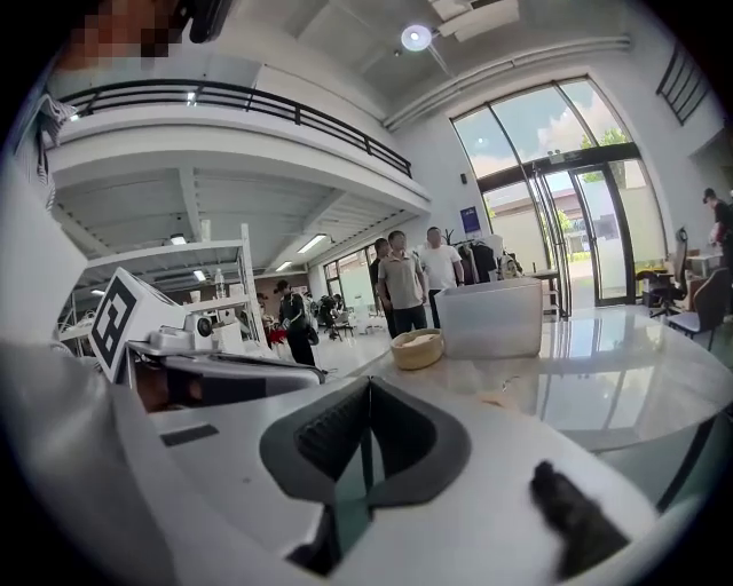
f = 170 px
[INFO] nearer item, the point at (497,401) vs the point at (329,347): the point at (497,401)
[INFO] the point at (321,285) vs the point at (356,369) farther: the point at (321,285)
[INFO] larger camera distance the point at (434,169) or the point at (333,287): the point at (333,287)
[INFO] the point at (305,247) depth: 3.9 meters
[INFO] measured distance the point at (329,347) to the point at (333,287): 2.0 meters
